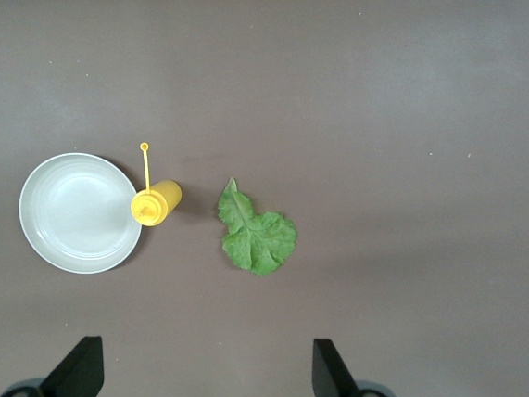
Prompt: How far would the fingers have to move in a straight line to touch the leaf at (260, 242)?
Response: About 443 millimetres.

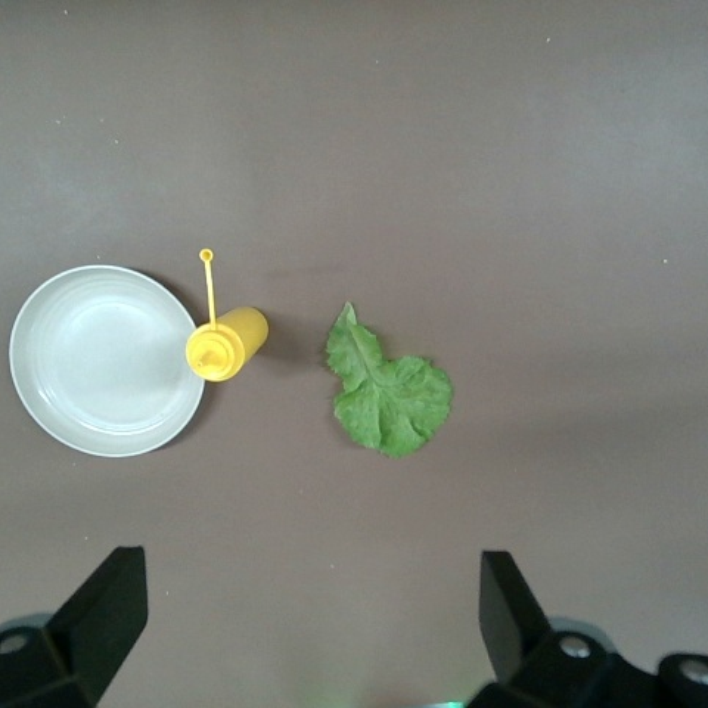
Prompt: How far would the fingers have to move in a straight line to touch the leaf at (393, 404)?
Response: About 440 millimetres.

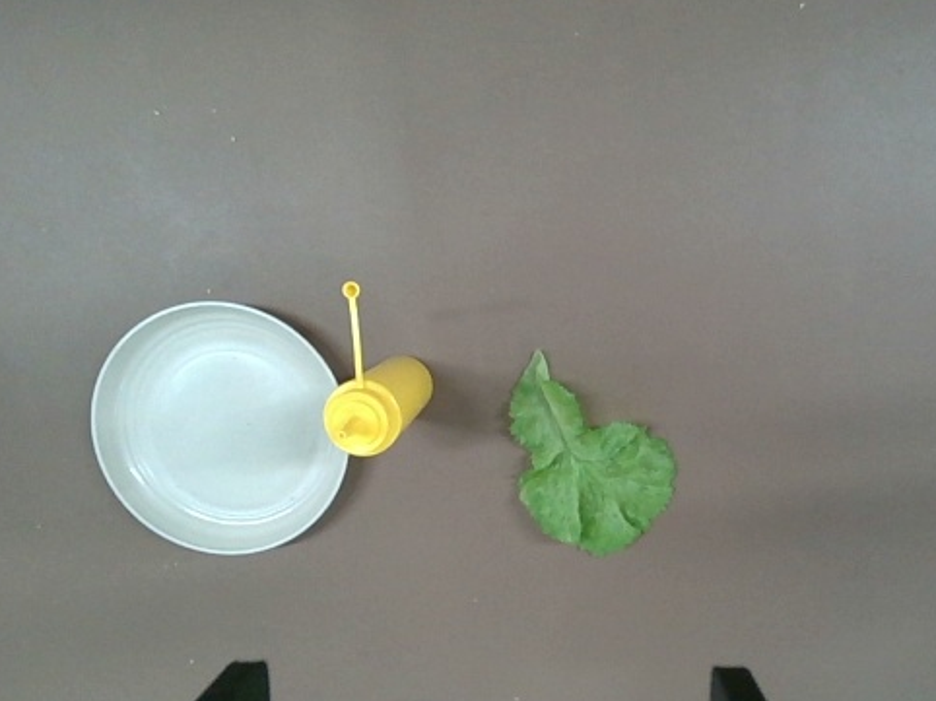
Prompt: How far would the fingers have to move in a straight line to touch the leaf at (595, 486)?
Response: About 438 millimetres.

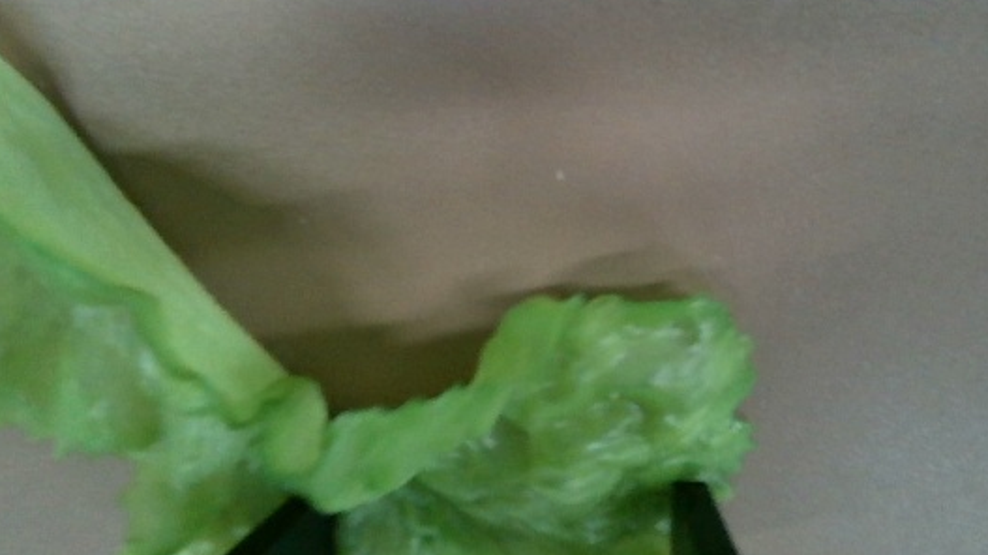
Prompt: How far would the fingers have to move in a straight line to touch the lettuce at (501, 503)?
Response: About 39 millimetres.

